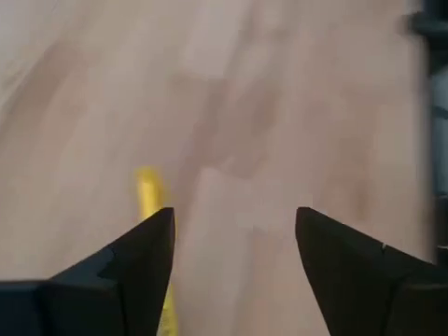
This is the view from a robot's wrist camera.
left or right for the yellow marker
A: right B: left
B
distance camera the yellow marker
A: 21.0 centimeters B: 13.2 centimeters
A
